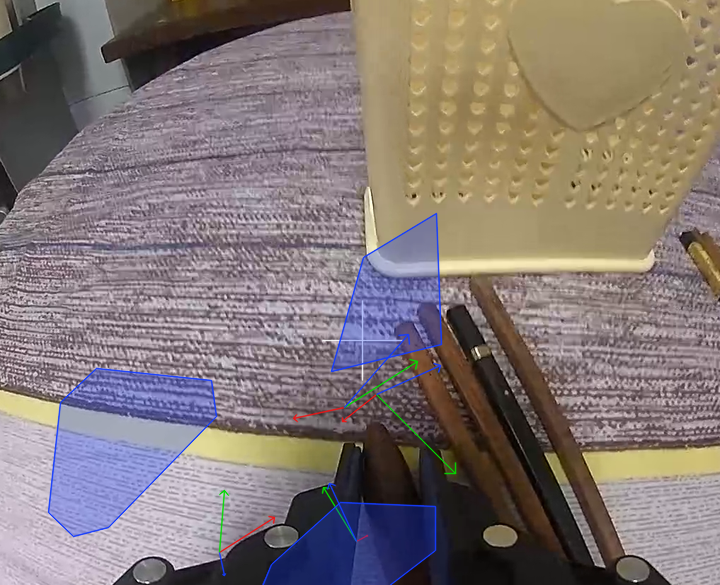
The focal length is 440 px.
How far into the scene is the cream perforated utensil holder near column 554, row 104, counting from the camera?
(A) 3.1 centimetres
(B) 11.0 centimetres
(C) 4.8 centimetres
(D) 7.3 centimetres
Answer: B
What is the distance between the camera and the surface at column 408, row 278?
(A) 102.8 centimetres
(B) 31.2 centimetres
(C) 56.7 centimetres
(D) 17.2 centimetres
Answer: D
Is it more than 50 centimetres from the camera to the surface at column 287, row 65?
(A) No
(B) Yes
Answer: A
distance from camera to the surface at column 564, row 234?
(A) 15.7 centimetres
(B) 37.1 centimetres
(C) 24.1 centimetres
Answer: A
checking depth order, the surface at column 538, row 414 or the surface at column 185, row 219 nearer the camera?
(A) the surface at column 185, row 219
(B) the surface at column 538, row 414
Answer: B
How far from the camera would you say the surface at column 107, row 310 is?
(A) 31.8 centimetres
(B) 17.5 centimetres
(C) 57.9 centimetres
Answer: B
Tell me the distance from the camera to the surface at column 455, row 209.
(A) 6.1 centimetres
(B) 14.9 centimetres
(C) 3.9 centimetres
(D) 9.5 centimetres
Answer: B
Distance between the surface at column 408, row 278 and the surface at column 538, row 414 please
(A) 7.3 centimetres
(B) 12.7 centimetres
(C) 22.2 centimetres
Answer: A
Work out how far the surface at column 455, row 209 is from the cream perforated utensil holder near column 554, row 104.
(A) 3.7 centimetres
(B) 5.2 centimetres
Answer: B
